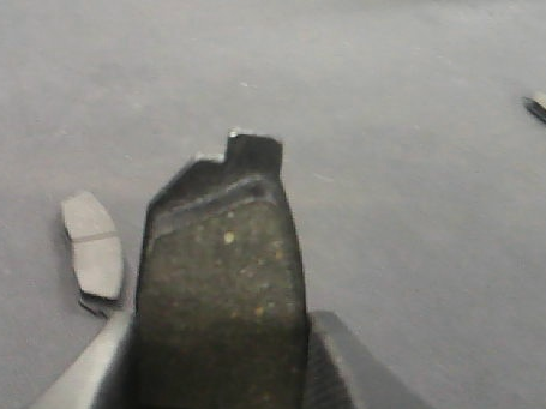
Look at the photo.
Okay, how far behind the spot at pixel (x=181, y=265) does the spot at pixel (x=529, y=16) sit? Answer in a sentence.
Answer: With the spot at pixel (x=181, y=265) set to zero depth, the spot at pixel (x=529, y=16) sits at 77.1 cm.
Can you estimate how far the spot at pixel (x=251, y=404) is from the spot at pixel (x=181, y=265)? Answer in a sentence.
Answer: The straight-line distance between the spot at pixel (x=181, y=265) and the spot at pixel (x=251, y=404) is 3.1 cm.
the depth at the spot at pixel (x=251, y=404)? Answer in a sentence.
Answer: Seen from the camera, the spot at pixel (x=251, y=404) lies at a depth of 11.8 cm.
Out of the spot at pixel (x=198, y=205) and the spot at pixel (x=342, y=142), which one is the farther away? Answer in a sentence.
Answer: In this photo, of the spot at pixel (x=198, y=205) and the spot at pixel (x=342, y=142), the more distant one is the spot at pixel (x=342, y=142).
36 cm — is the spot at pixel (x=473, y=98) closer than that to the camera?
Answer: No
